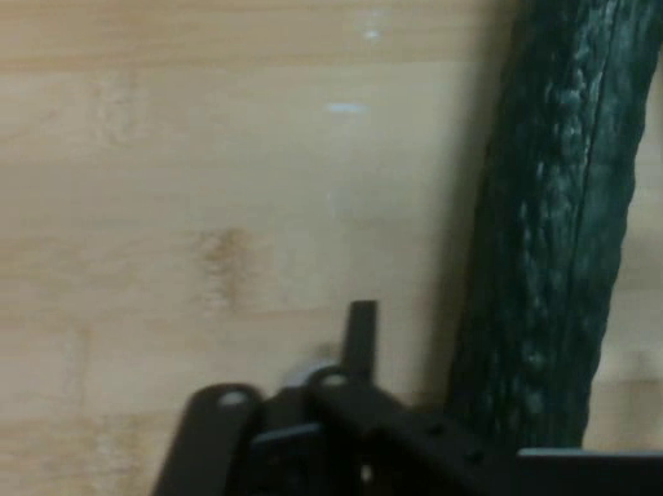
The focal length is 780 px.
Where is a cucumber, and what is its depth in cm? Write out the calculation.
Location: (591, 18)
Opposite edges: (490, 139), (633, 168)
Size in the image = sqrt((633 - 490)^2 + (168 - 139)^2) = 146 px
True size: about 3.3 cm
Depth = focal length * true size / size in the image = 780 * 3.3 / 146 = 17.6 cm
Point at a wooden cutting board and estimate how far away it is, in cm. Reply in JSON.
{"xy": [244, 120], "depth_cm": 20.7}
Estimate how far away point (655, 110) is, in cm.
21.2
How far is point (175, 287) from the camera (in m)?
0.195
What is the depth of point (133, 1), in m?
0.212
